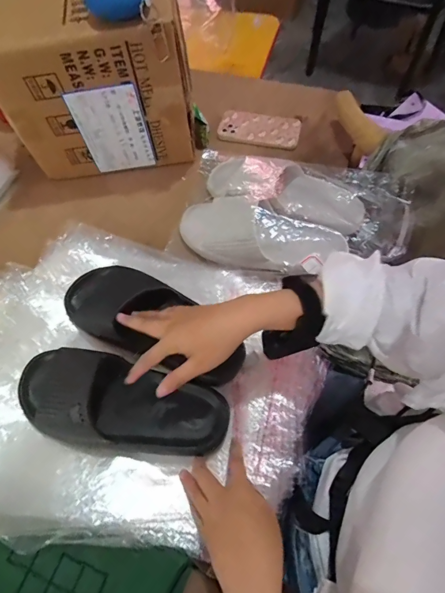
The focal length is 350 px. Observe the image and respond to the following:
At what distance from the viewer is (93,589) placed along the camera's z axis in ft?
1.273

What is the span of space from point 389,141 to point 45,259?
22.40 inches

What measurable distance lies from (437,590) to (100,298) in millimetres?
463

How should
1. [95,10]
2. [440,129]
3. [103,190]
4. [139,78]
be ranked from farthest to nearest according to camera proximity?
[103,190], [440,129], [139,78], [95,10]

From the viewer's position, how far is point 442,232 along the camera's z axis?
609 millimetres

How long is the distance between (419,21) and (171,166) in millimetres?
1335

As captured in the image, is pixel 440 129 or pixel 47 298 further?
pixel 440 129

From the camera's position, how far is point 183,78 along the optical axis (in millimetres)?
533

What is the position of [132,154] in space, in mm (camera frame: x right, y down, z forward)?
(-161, -255, 629)

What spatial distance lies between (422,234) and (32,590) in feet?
2.450

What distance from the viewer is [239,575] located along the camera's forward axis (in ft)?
0.974

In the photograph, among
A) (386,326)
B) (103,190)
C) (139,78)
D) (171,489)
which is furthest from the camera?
(103,190)

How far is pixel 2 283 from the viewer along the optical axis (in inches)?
19.99

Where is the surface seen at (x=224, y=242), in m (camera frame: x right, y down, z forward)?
(0.003, -0.083, 0.547)

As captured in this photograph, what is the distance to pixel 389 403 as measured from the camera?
463 mm

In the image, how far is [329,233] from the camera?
19.68 inches

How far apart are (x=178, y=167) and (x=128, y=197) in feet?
0.361

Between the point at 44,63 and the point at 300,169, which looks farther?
the point at 300,169

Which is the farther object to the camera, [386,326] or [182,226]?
[182,226]

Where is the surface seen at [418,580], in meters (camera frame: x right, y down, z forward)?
(0.125, 0.181, 0.224)

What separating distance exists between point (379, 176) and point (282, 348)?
1.183ft

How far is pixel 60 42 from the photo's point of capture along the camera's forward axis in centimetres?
46.1

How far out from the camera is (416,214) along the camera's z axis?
1.973ft
